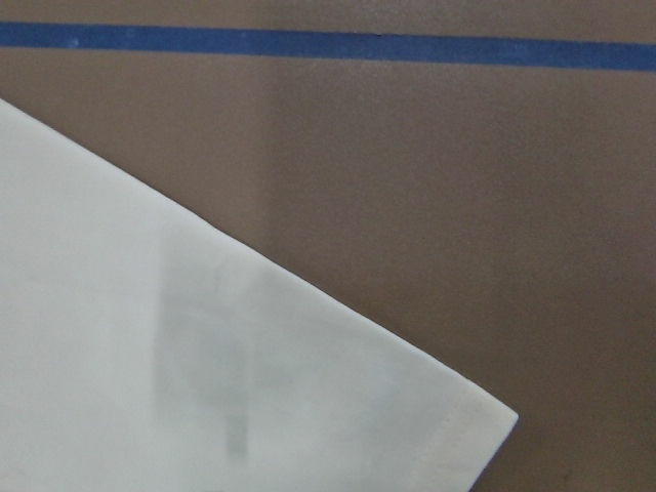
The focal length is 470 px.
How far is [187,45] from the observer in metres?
0.179

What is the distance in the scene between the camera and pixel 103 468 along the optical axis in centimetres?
17.5

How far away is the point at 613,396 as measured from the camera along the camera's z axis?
0.163 meters

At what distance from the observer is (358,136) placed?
17.3 centimetres

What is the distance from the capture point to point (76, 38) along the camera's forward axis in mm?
182

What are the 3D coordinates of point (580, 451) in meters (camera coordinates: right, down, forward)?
(0.087, 0.071, 0.163)

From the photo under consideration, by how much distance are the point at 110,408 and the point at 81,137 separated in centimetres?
10.3

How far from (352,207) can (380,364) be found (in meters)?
0.057

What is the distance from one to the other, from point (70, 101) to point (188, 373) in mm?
113

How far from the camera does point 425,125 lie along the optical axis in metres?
0.171

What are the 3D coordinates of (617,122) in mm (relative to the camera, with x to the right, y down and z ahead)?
(101, -43, 166)

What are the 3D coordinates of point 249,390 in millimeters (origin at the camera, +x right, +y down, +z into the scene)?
(-29, 53, 172)

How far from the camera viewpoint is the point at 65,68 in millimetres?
182

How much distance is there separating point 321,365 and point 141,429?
71mm

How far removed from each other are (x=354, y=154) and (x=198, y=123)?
0.195ft

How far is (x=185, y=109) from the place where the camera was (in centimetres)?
17.8

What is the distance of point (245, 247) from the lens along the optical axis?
0.174 metres

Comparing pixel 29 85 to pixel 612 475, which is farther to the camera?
pixel 29 85

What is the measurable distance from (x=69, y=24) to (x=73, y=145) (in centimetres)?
4.8
